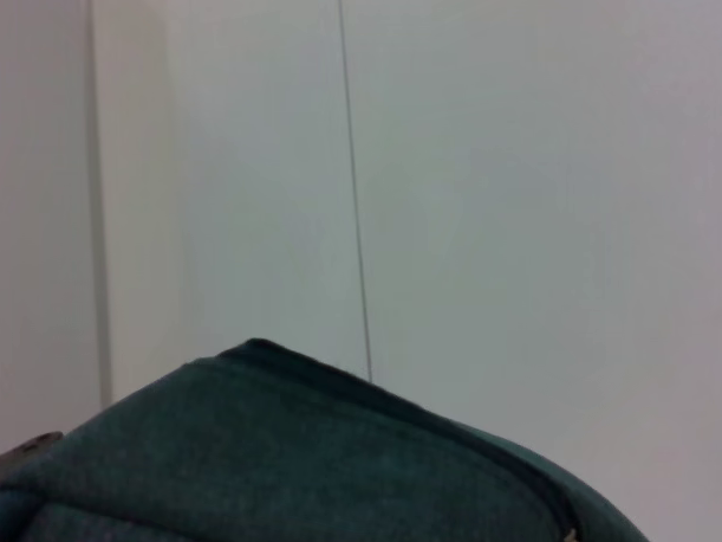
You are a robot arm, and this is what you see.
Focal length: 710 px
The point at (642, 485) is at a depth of 474 millimetres.
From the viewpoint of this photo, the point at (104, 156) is 1300 millimetres away.
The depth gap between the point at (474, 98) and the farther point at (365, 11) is 98 millimetres.
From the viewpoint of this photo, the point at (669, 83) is 452 millimetres away.
